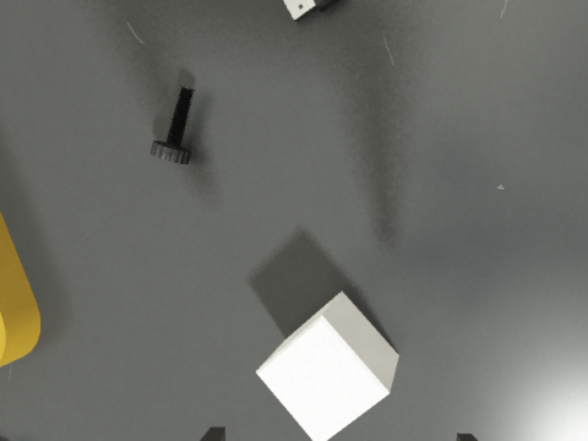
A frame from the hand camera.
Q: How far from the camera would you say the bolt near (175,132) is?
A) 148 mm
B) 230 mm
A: B
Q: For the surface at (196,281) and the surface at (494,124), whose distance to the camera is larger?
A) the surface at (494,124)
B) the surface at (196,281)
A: B
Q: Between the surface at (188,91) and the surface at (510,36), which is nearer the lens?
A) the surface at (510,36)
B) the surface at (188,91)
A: A
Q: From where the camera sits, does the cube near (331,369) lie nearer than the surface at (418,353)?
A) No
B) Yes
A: B
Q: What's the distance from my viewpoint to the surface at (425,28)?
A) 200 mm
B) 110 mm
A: A
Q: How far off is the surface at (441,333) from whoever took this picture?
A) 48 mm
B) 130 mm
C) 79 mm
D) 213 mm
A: D
